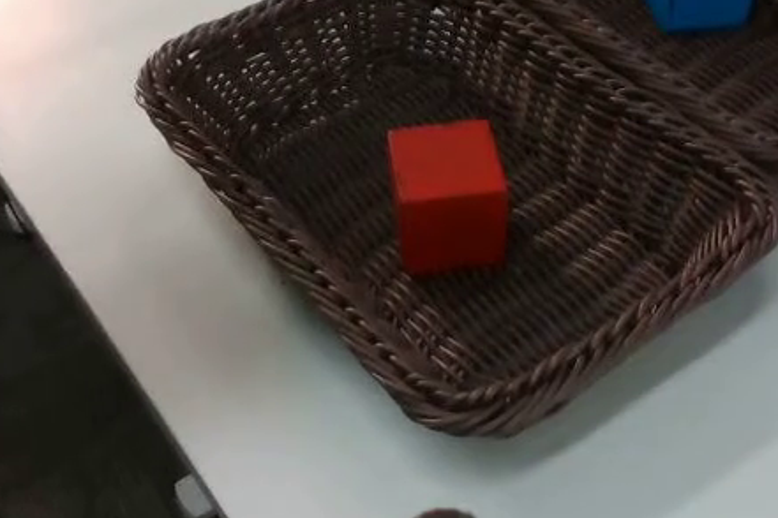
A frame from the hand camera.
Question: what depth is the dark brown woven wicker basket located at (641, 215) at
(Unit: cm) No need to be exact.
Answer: 51 centimetres

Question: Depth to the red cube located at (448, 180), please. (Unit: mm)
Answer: 477 millimetres

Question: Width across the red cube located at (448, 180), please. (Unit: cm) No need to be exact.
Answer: 5 centimetres

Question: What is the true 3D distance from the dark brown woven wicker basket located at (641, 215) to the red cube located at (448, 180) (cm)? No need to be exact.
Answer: 10 centimetres

